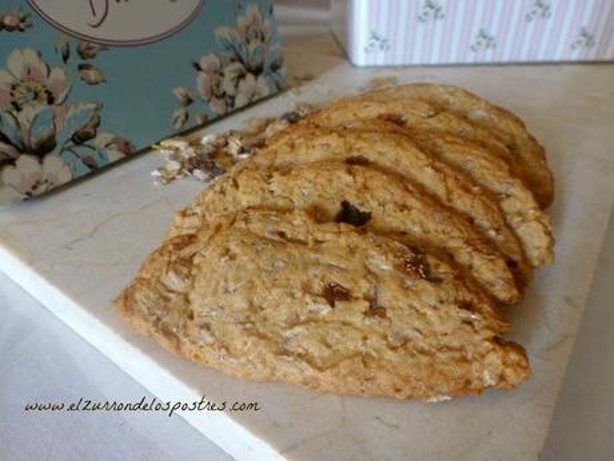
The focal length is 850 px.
> Between the stack of cookies @ (x=361, y=253) and the golden brown cookie @ (x=323, y=310), how far is it?
About 1.7 cm apart.
> Hey, which is nearer the camera, the stack of cookies @ (x=361, y=253) or the spot at (x=68, y=3)?
The stack of cookies @ (x=361, y=253) is in front.
> What is the depth value of the golden brown cookie @ (x=323, y=310)?
Maybe 20.2 cm.
> Quick one: depth of the spot at (x=325, y=358)?
19.9 cm or so.
> Distance from the spot at (x=68, y=3) to the spot at (x=322, y=380)?
I'd say 14.3 cm.
> Given 30 cm, is the spot at (x=338, y=396) nearer the camera than that?
yes
